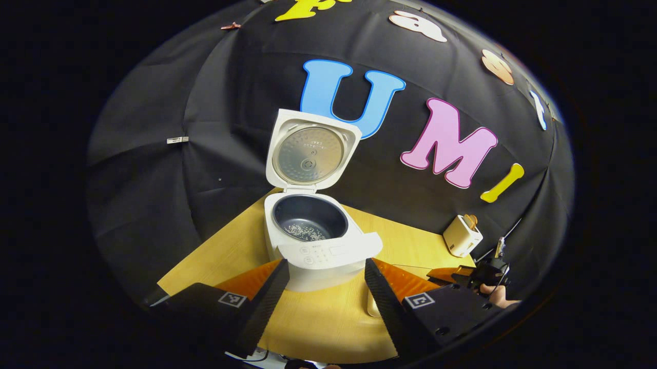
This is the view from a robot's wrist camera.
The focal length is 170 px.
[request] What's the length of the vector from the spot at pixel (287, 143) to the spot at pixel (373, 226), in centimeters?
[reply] 54.8 centimeters
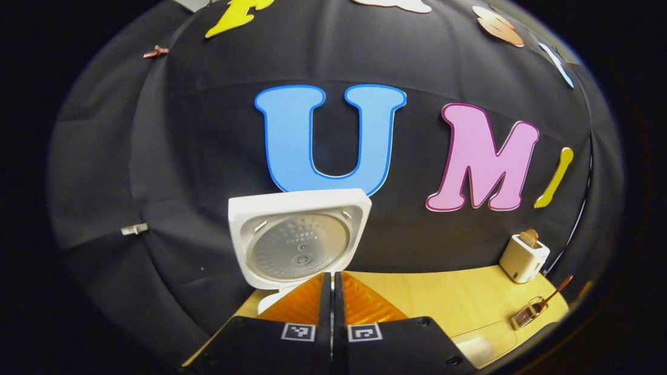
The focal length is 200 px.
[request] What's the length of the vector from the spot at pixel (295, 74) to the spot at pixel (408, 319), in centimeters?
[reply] 48.4 centimeters
